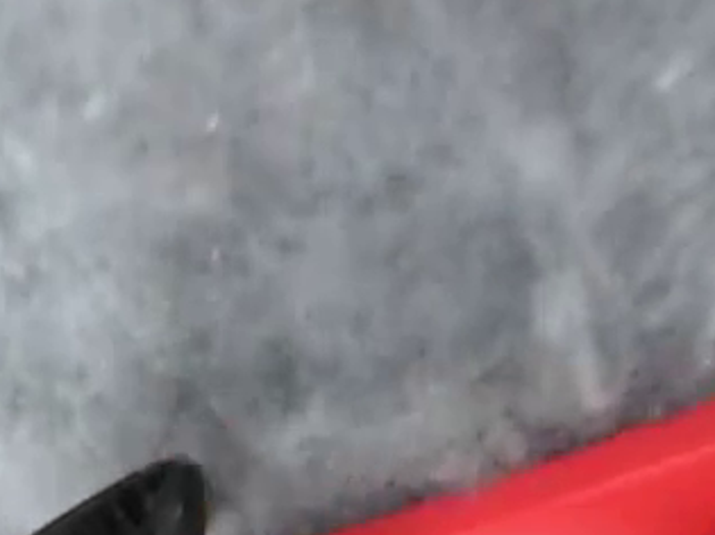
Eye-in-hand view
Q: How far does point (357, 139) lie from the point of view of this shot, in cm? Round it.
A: 11 cm.
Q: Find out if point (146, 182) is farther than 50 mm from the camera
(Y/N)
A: Y.
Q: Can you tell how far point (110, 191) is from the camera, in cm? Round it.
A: 11 cm.
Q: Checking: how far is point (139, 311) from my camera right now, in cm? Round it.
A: 11 cm.
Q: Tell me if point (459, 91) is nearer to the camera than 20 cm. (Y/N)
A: Y.
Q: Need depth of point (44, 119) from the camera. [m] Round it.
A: 0.11 m.
